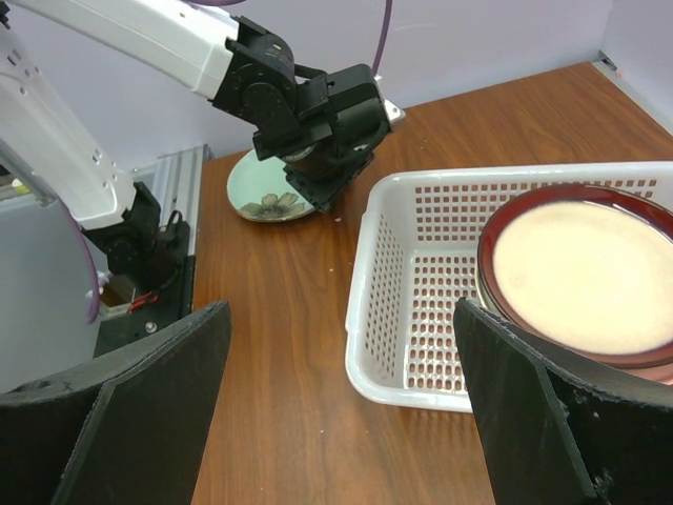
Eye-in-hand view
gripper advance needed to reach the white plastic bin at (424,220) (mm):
276
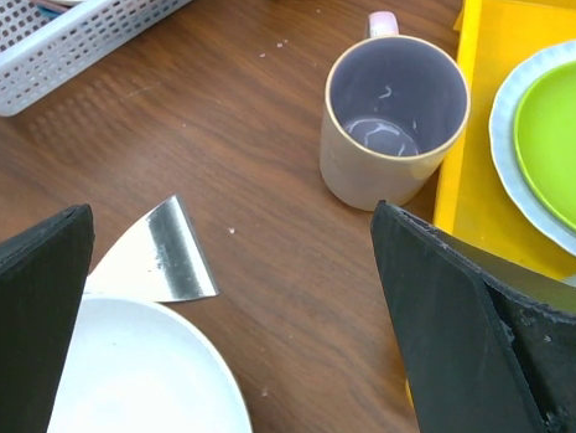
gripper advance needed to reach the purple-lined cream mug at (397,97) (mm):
174
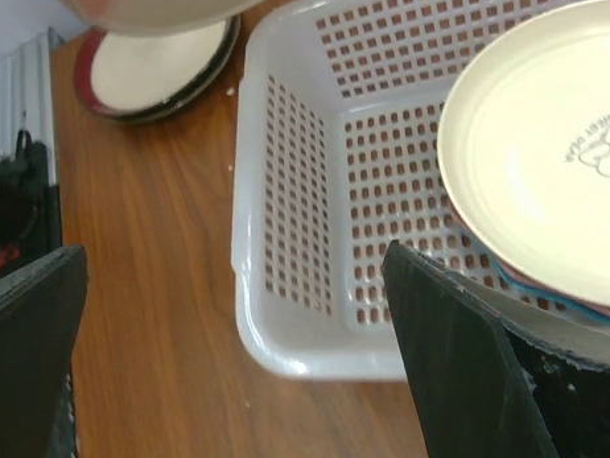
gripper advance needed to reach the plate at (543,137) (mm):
150
